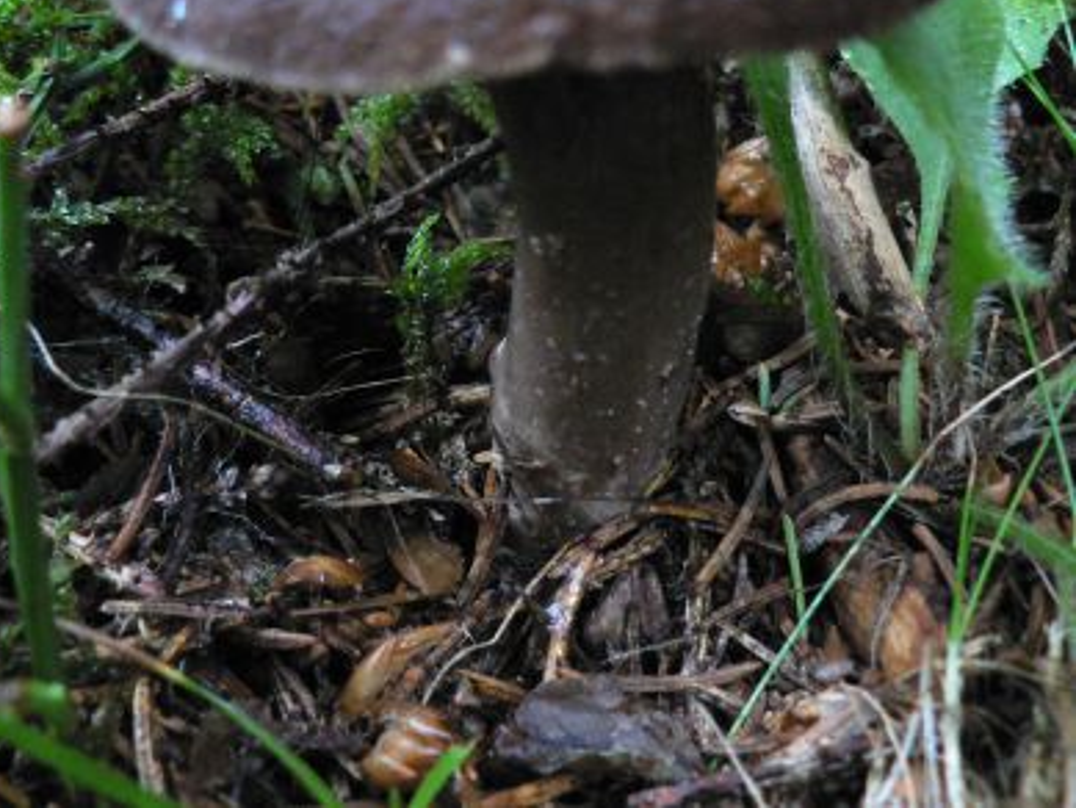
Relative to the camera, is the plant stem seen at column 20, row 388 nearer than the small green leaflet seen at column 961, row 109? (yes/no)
yes
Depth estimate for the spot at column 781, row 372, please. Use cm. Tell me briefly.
Looks like 18.5 cm.
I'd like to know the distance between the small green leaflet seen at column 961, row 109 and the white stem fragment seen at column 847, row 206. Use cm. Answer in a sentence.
They're about 3.7 cm apart.
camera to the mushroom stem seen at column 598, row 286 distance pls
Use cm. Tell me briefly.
Looks like 15.9 cm.
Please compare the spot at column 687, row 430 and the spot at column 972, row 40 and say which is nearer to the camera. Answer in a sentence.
The closer one is the spot at column 972, row 40.
